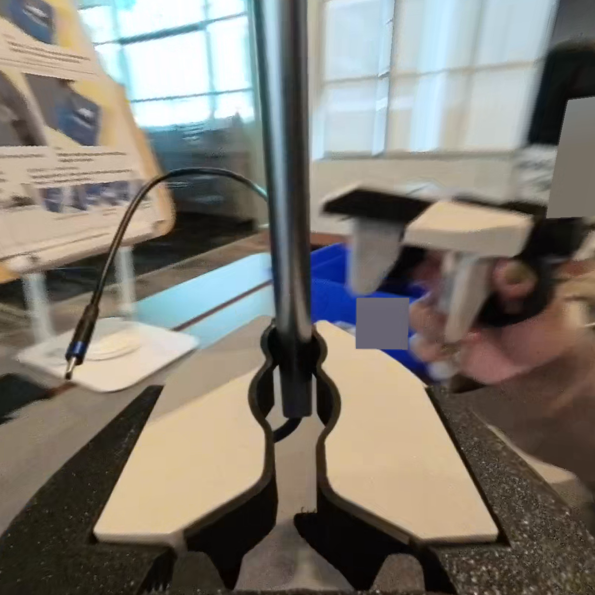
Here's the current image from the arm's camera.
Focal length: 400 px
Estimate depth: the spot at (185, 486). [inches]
2.6 in
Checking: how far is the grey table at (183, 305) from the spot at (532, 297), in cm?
66.7 cm
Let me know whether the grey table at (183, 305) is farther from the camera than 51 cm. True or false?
true
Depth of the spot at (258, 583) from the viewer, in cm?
25.5 cm
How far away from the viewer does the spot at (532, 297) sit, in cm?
18.7 cm
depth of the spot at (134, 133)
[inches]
25.1 in
